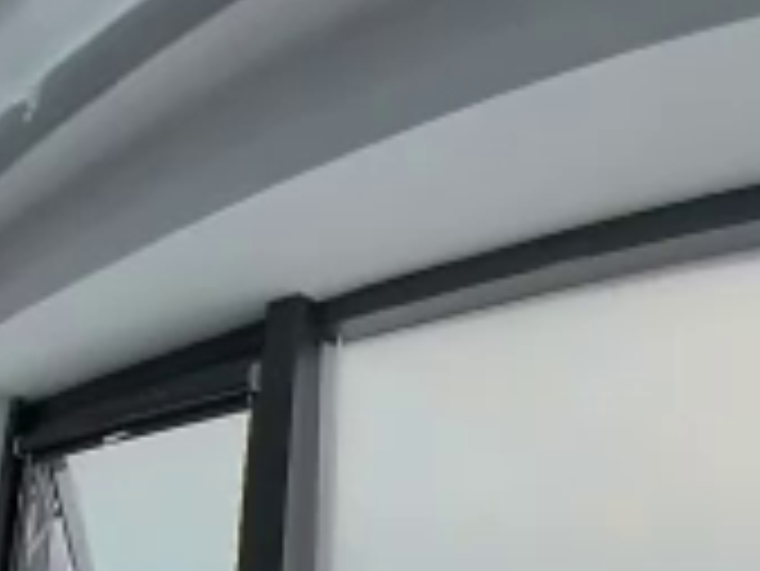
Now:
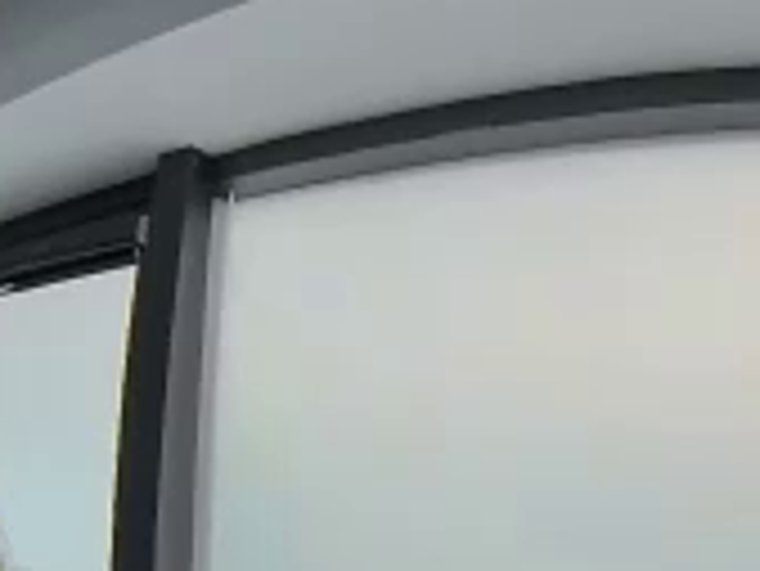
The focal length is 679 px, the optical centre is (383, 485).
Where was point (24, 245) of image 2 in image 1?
[139, 393]
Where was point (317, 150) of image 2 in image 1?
[419, 289]
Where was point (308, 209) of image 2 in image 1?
[413, 346]
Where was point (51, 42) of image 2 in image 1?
[159, 200]
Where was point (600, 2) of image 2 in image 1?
[691, 121]
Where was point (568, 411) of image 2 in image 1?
[696, 535]
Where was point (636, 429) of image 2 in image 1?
out of view
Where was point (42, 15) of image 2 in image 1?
[148, 174]
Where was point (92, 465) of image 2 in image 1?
out of view
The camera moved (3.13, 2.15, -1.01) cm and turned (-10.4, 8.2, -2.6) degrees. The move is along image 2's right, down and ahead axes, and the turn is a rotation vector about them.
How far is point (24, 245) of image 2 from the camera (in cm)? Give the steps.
Match in image 1: (139, 393)
Lens distortion: too large to triangulate
Estimated depth ~ 120.2 cm
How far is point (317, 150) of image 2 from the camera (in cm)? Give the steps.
Match in image 1: (419, 289)
Lens distortion: too large to triangulate
Estimated depth ~ 95.3 cm
